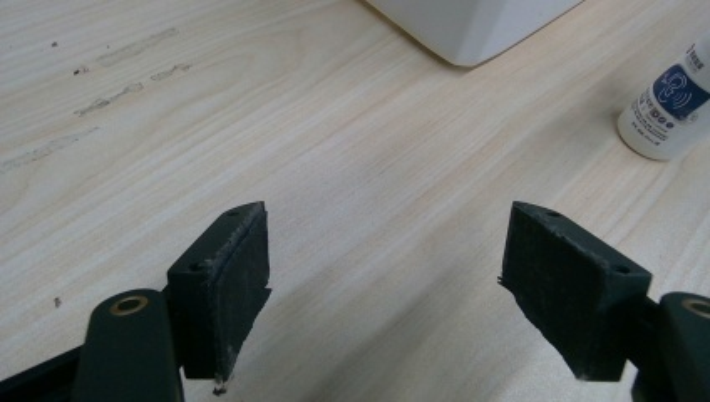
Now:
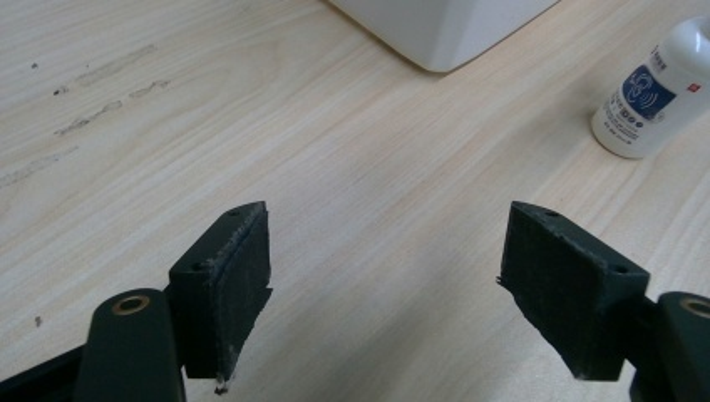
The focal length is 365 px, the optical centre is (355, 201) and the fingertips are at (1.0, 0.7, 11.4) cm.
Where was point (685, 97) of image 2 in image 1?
out of view
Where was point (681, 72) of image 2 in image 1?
out of view
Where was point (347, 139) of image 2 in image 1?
[371, 130]
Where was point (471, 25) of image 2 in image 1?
[502, 19]
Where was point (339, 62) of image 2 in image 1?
[363, 53]
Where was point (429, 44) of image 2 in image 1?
[457, 38]
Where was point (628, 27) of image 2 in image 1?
[654, 28]
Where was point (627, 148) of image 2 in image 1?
[654, 149]
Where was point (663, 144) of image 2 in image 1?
[691, 147]
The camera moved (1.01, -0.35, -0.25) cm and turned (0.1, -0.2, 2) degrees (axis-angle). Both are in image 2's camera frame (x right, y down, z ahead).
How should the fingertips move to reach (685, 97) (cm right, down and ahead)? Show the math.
Same point in image 1: out of view, so can't triangulate
Depth by eye: about 13.4 cm
Right of the camera: about 12.3 cm
Down from the camera: about -3.8 cm
From the fingertips = (right, down, depth) - fingertips = (12.3, -3.8, 13.4) - (1.0, 0.7, 11.4) = (11.3, -4.5, 2.0) cm
Is that point where the fingertips would close? no
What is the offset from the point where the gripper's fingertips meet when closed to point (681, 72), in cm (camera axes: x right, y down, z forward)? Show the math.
Same point in image 1: out of view, so can't triangulate
Depth by eye: about 13.0 cm
Right of the camera = (x - centre x) * depth / focal length = (681 - 355) * 13.0 / 365 = 11.6 cm
Down from the camera = (y - centre y) * depth / focal length = (72 - 201) * 13.0 / 365 = -4.6 cm
From the fingertips = (right, down, depth) - fingertips = (11.6, -4.6, 13.0) - (1.0, 0.7, 11.4) = (10.6, -5.3, 1.6) cm
Is that point where the fingertips would close? no
